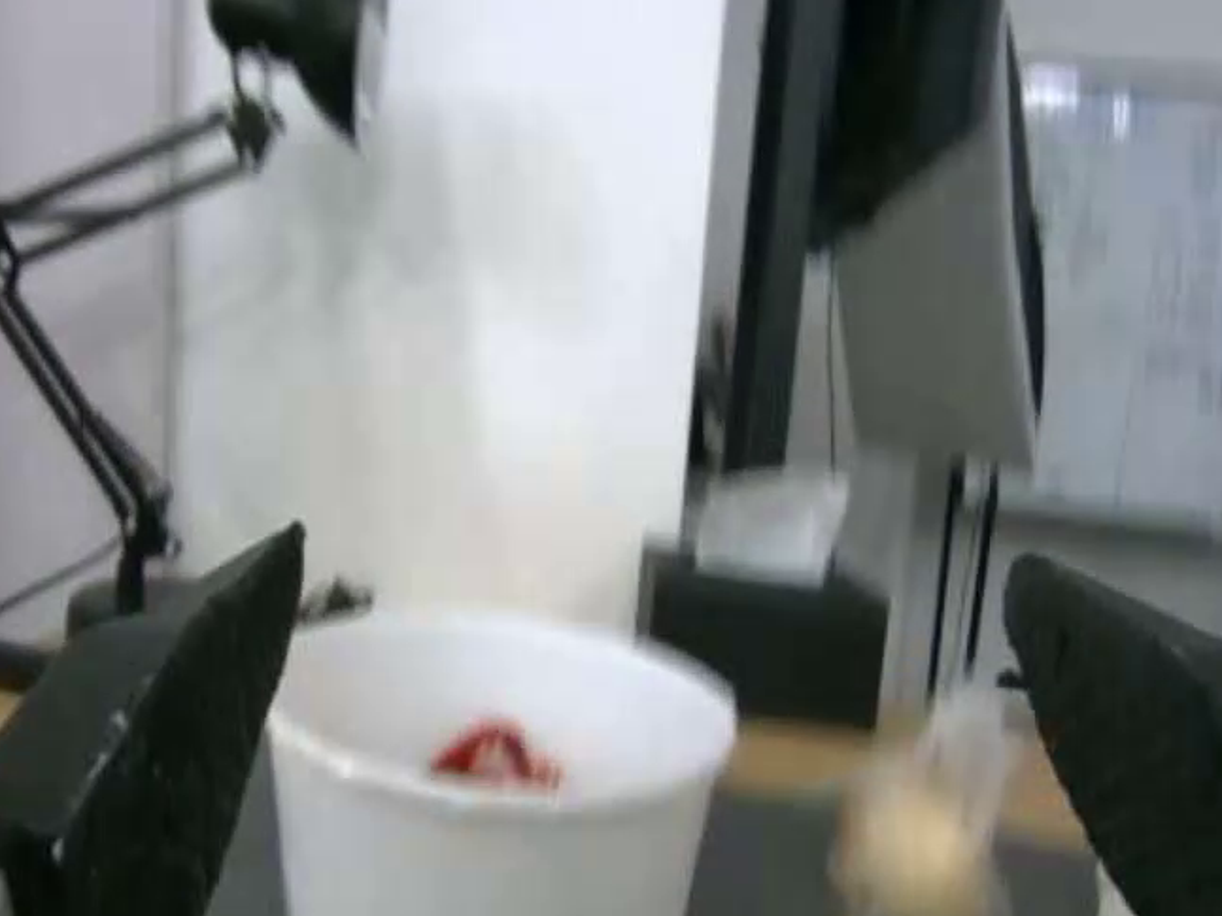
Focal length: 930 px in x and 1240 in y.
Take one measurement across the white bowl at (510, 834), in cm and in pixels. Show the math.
Real size ≈ 17.8 cm
Edge pixels: (277, 795), (695, 865)
Size in the image = √((695 − 277)² + (865 − 795)²) = 424 px
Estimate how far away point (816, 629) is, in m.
0.78
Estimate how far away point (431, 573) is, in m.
0.96
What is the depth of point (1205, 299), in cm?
290.2
